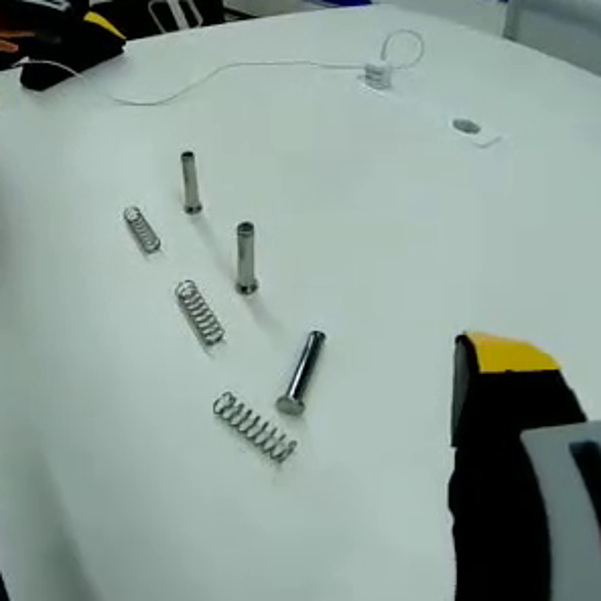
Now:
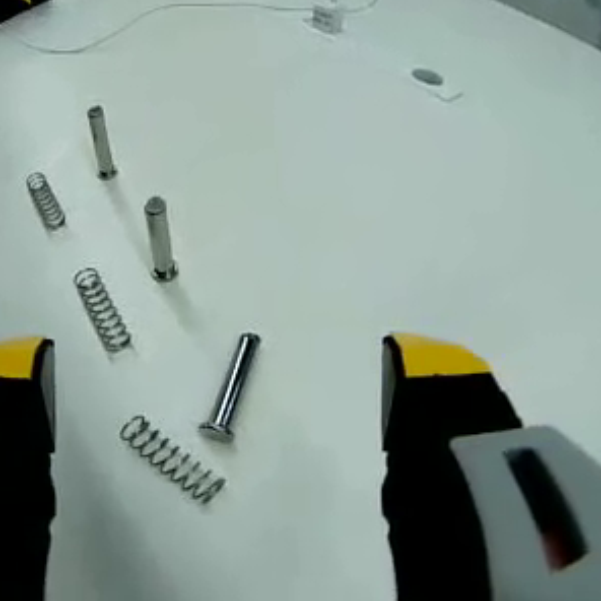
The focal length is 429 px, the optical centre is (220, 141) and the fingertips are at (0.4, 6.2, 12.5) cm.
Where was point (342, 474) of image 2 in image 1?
[397, 441]
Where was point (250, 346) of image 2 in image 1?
[316, 341]
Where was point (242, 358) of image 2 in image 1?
[310, 350]
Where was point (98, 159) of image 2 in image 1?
[186, 196]
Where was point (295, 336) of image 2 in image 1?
[354, 334]
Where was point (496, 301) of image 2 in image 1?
[531, 311]
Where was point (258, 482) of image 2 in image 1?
[324, 447]
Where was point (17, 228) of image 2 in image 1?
[118, 251]
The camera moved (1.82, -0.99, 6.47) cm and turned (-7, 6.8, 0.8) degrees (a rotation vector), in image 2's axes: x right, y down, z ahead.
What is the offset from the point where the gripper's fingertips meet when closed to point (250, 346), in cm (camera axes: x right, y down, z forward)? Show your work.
In image 1: (316, 341)
Lens distortion: too large to triangulate
Depth ≈ 19.9 cm
Right of the camera ≈ 1.5 cm
Down from the camera ≈ 10.4 cm
Offset = (right, down, depth) − fingertips = (1.5, 10.4, 19.9) − (0.4, 6.2, 12.5) = (1.1, 4.2, 7.4) cm
Between the fingers? no
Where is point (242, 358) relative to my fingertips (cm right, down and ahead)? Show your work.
In image 1: (310, 350)
Lens distortion: noticeable, but triangulation still works here
Corrected for the turn = (310, 350) rotated by (7, -6.8, -0.8) degrees = (257, 285)
Shift in y = 285 − 358 = -73 px
Pixels from centre = 285 − 141 = 144 px
Depth = (focal length × move down − pixels from centre × move ahead) ÷ shift = (429 × (-0.99) − 144 × 6.47) ÷ (-73) = (-424.71 − 931.68) ÷ (-73) = -1356.39 ÷ (-73) = 18.6 cm
Right of the camera ≈ 1.0 cm
Down from the camera ≈ 10.4 cm
Offset = (right, down, depth) − fingertips = (1.0, 10.4, 18.6) − (0.4, 6.2, 12.5) = (0.6, 4.2, 6.1) cm
Between the fingers? no
